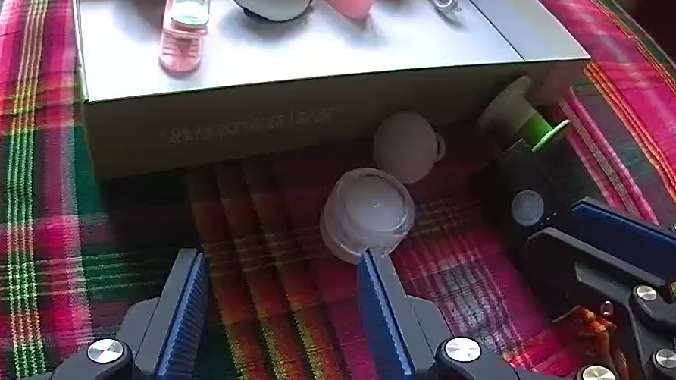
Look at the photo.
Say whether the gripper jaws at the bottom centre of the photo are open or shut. Open
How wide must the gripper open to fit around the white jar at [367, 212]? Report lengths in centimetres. approx. 2.7 cm
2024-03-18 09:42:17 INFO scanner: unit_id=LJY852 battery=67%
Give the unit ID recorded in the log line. LJY852
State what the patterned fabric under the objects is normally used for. It is normally used to cover a surface such as a table or bed.
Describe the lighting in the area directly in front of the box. Dim and shadowed
